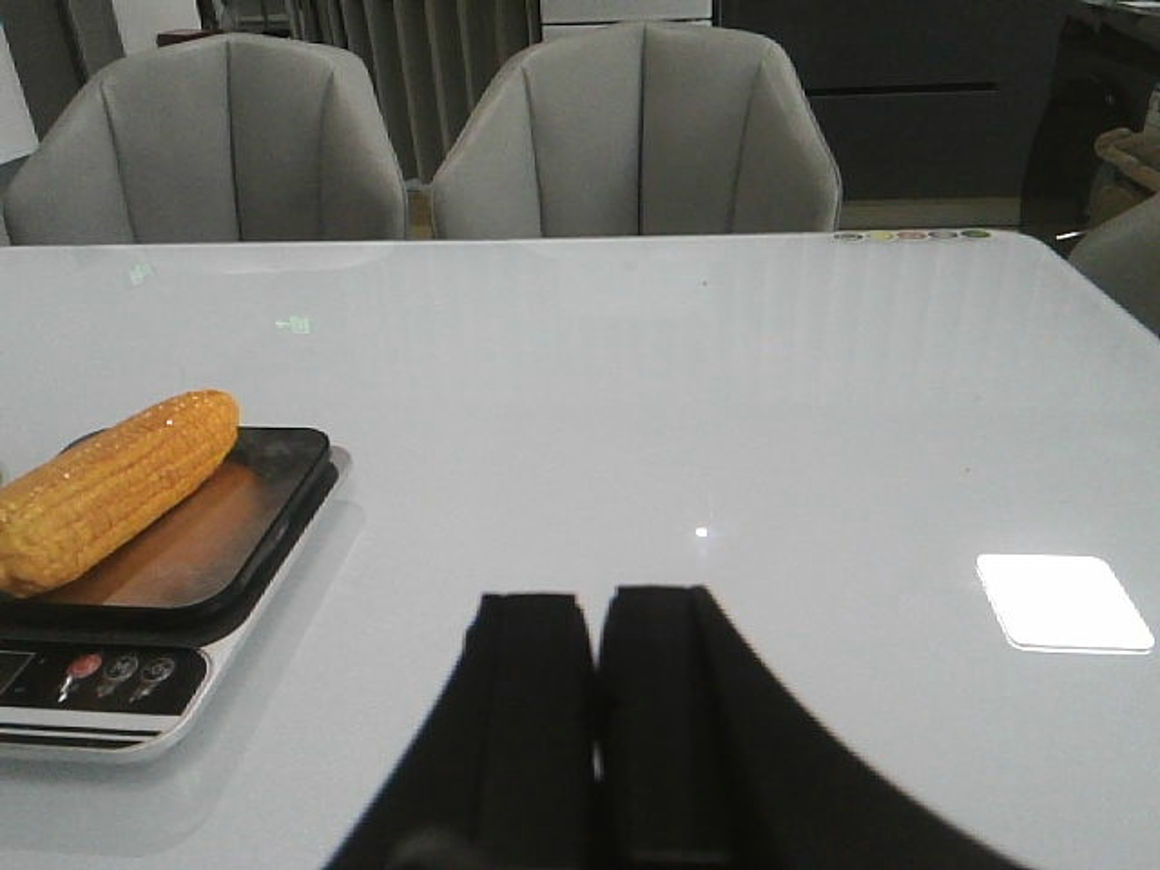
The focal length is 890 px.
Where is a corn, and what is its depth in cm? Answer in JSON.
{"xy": [91, 499], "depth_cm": 35.5}
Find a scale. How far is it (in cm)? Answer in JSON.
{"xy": [115, 657], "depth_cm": 33.8}
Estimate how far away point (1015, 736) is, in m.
0.319
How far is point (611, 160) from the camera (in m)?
1.128
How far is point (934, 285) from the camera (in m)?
0.705
